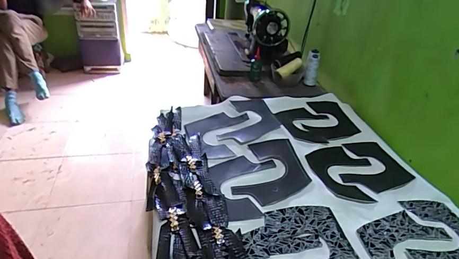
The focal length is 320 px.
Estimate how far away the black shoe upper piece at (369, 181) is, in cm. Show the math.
Opposite edges: (315, 175), (413, 175)
Physical size ≈ 23.7 cm
Apparent size = 413 − 315 = 98 px
Distance = focal length × physical size / apparent size = 320 × 23.7 / 98 = 77.4 cm
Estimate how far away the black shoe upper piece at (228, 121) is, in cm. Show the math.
Opposite edges: (201, 145), (269, 109)
Physical size ≈ 21.9 cm
Apparent size = √((269 − 201)² + (145 − 109)²) = 77 px
Distance = focal length × physical size / apparent size = 320 × 21.9 / 77 = 91.0 cm
